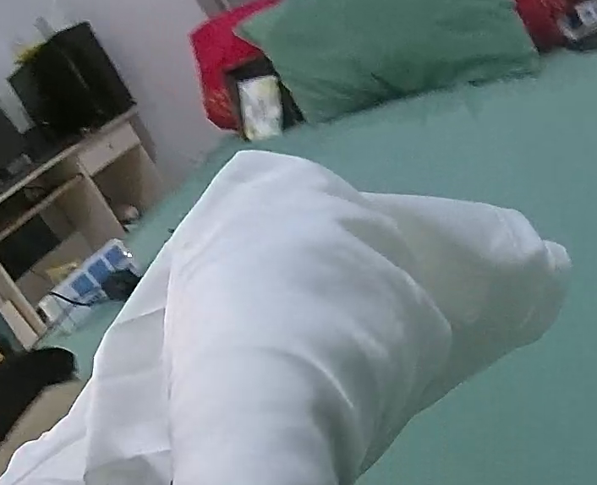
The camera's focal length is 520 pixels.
Could you work out the distance between the white garment seen at (288,329) and point (20,220)? In centimetres, please. Roughly is fine.
178

Which sits further from the lens, the white garment seen at (288,329) or point (488,22)?
point (488,22)

What is the depth value of point (20,220)? In centimetres, please. Roughly is fine.
160

Depth of point (252,10) from the viewer? In centimetres, please. Roughly is fine.
146

Camera distance of point (88,84)? In centimetres, please. Roughly is fine.
181

From point (252,10), how far is point (488,22)? In centimetres, please. Roughly is fine.
72

I'd like to know the distance between point (88,84) and point (204,452). In centimetres, please. Roughly is fine.
200

